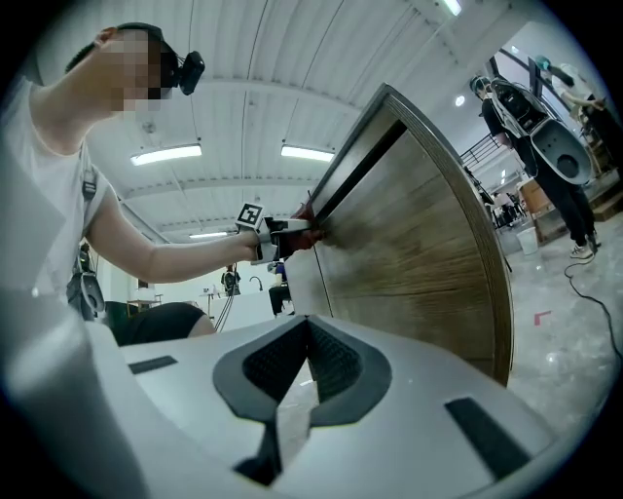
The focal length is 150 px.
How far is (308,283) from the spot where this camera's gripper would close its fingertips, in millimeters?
441

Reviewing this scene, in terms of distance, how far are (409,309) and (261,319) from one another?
6.624 feet

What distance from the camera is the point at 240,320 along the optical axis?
1.72m

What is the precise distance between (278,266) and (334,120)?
107.67 inches

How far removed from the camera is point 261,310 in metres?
1.82

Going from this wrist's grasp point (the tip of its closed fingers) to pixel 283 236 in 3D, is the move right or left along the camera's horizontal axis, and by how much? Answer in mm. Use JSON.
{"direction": "left", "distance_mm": 67}

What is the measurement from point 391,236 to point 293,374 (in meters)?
0.21

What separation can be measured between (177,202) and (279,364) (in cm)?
410.9

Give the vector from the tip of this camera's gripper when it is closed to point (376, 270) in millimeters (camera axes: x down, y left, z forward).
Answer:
(-9, -122, 139)

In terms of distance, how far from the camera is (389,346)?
0.202ft

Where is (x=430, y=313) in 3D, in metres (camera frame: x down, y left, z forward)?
(0.091, -0.161, 0.156)

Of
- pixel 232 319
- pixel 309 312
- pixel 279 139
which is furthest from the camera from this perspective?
pixel 279 139

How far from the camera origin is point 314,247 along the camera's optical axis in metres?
0.46

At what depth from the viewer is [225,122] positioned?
5.266 ft

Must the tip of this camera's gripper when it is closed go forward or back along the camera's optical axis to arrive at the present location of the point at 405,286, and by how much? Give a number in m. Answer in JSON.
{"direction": "forward", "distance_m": 0.087}

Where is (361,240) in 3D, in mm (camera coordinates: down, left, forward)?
(-10, -96, 272)

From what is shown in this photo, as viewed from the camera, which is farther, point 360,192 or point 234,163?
point 234,163

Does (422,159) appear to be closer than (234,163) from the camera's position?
Yes

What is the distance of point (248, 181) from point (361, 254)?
10.767 ft

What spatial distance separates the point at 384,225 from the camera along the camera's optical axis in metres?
0.22

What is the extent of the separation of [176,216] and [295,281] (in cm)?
429.6

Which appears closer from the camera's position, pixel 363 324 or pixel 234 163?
pixel 363 324

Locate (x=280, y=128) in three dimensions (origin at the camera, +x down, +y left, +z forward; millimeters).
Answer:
(-1913, 495, 2000)

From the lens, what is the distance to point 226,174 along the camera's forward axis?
259.2cm

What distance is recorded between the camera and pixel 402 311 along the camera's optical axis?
0.20 m

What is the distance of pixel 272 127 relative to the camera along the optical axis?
6.367 ft

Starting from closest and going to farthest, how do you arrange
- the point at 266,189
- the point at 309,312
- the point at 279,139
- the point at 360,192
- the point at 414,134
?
1. the point at 414,134
2. the point at 360,192
3. the point at 309,312
4. the point at 279,139
5. the point at 266,189
